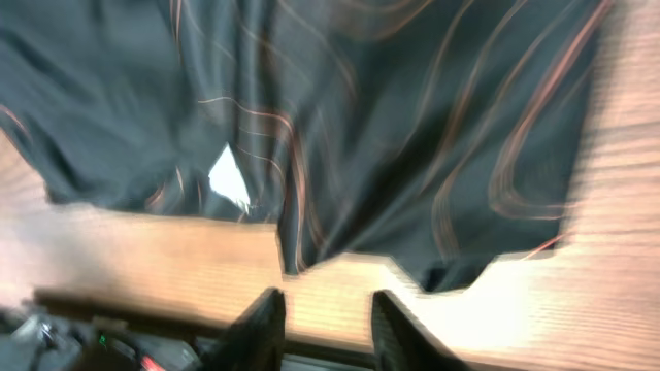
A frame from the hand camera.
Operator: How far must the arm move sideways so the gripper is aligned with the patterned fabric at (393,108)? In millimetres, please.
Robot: 30 millimetres to the right
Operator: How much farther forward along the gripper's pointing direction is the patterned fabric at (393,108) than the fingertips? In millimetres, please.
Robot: roughly 80 millimetres
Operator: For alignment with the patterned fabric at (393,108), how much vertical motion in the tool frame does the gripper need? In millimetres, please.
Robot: 39 millimetres up
